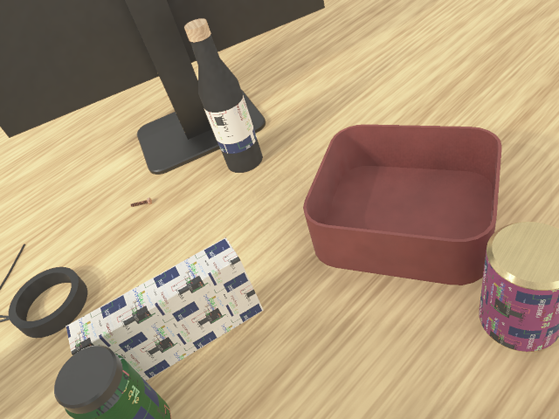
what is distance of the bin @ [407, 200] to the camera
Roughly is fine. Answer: ~0.61 m
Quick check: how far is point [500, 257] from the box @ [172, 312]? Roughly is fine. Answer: ~0.31 m
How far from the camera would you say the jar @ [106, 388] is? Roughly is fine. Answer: ~0.38 m
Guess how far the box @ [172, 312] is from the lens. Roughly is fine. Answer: ~0.48 m
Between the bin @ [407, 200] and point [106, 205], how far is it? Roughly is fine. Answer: ~0.48 m
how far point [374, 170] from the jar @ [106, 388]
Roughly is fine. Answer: ~0.45 m
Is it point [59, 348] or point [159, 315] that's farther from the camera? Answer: point [59, 348]
